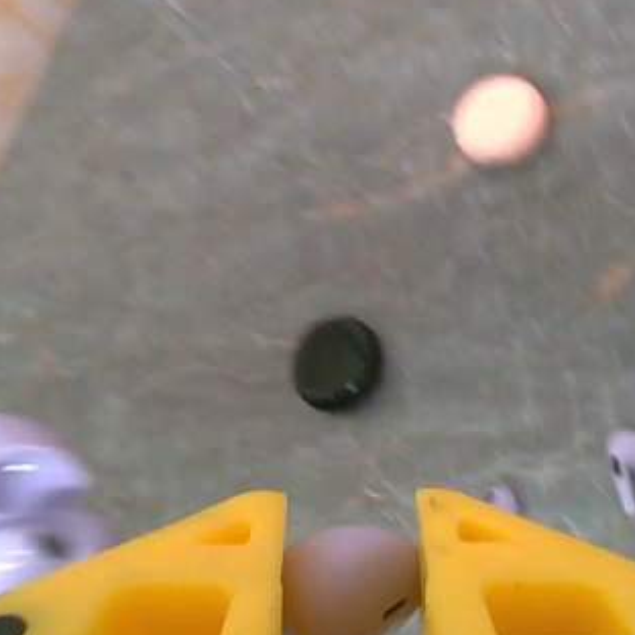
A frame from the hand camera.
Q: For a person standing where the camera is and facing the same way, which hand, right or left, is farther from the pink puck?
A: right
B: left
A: B
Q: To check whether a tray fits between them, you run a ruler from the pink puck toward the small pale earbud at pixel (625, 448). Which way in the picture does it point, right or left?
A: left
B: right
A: B
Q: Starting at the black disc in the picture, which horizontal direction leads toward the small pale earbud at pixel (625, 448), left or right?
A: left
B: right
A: B
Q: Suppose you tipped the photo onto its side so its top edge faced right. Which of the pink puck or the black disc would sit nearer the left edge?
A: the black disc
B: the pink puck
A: A
